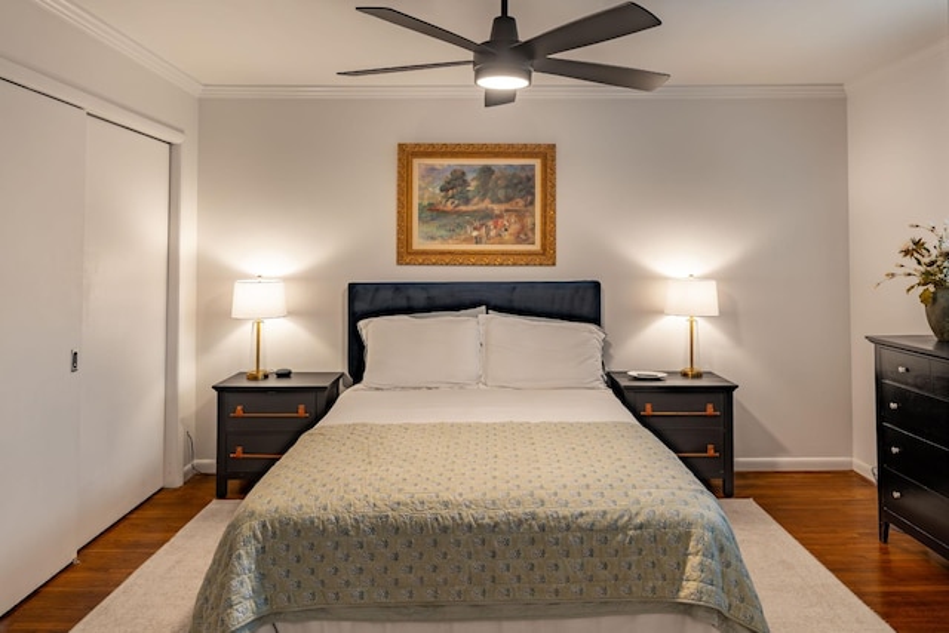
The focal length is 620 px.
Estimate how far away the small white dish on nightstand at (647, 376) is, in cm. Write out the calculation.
Edges: (627, 375), (667, 376)
Actual span ≈ 25.3 cm
Span in the image = √((667 − 627)² + (376 − 375)²) = 40 px
Distance from the camera = focal length × actual span ÷ span in the image = 620 × 25.3 ÷ 40 = 392.1 cm
